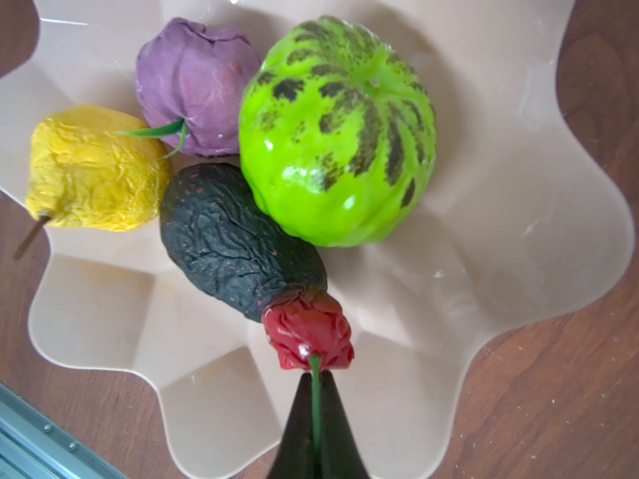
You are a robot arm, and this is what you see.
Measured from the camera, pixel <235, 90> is 10.9 centimeters away.
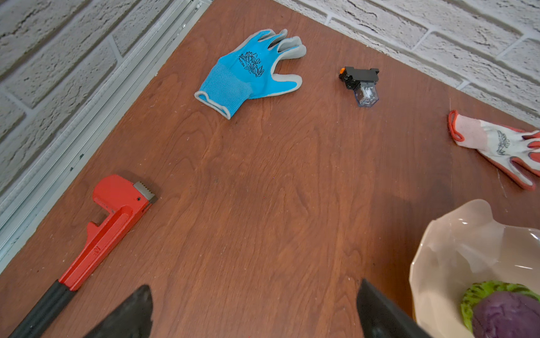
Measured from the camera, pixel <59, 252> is 21.4 centimeters away.
